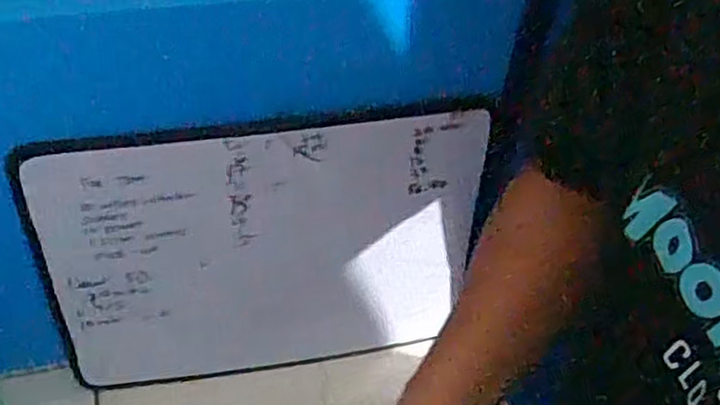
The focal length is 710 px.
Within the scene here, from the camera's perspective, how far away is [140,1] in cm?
47.6

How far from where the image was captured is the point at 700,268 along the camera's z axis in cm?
30.4

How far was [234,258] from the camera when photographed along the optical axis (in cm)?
63.5

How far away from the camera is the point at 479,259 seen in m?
0.53

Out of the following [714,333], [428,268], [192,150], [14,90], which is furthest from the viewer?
[428,268]

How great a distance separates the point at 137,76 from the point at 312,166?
0.521 ft

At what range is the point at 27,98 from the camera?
50.1cm

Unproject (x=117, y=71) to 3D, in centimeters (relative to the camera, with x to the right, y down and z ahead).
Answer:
(-17.2, -9.3, 50.3)

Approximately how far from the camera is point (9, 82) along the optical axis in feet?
1.61

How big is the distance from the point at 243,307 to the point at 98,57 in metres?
0.28

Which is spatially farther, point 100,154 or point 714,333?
point 100,154

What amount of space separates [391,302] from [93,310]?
0.944ft

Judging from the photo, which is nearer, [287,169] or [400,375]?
[287,169]

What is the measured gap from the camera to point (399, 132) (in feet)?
1.96

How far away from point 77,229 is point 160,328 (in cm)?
13.9

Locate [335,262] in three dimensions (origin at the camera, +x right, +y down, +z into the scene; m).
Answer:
(-0.023, 0.057, 0.673)

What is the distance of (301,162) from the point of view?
23.12 inches

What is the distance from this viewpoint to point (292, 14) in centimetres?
50.5

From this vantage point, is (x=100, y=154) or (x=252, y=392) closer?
(x=100, y=154)

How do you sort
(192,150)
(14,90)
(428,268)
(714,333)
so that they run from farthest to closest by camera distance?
1. (428,268)
2. (192,150)
3. (14,90)
4. (714,333)

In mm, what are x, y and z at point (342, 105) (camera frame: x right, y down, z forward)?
(-14, -76, 566)

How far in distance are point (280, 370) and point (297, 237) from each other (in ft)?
0.59

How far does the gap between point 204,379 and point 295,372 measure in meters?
0.09
